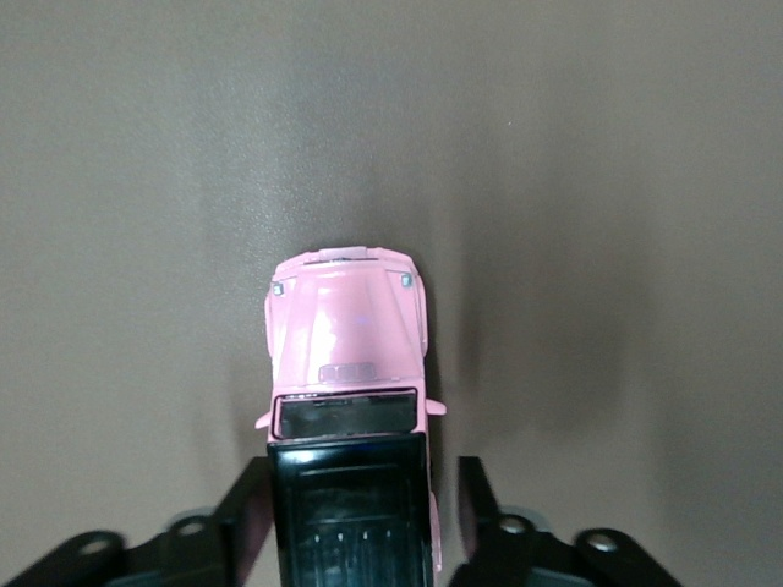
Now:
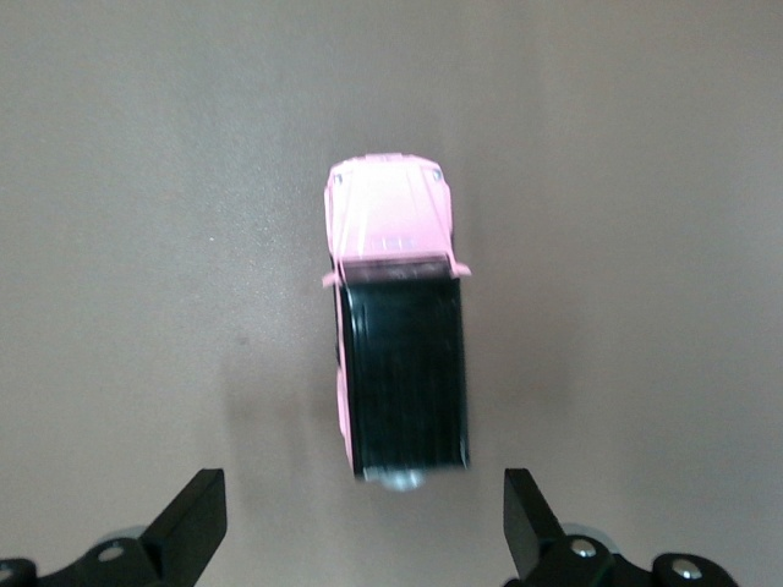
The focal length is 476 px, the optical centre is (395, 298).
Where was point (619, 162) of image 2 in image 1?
out of view
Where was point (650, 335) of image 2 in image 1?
out of view
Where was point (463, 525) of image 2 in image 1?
out of view
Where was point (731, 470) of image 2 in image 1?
out of view
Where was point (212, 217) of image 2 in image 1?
out of view
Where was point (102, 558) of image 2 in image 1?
on the gripper
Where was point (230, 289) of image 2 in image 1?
out of view
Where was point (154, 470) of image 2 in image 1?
out of view
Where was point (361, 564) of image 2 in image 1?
out of view
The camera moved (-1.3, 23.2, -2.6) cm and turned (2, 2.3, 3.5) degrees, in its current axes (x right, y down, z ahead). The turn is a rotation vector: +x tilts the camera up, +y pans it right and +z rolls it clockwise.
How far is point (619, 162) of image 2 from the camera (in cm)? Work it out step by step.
In image 1: out of view, so can't triangulate
Depth by eye ≈ 21.0 cm
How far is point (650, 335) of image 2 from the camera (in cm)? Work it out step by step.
In image 1: out of view, so can't triangulate
Depth by eye ≈ 21.5 cm
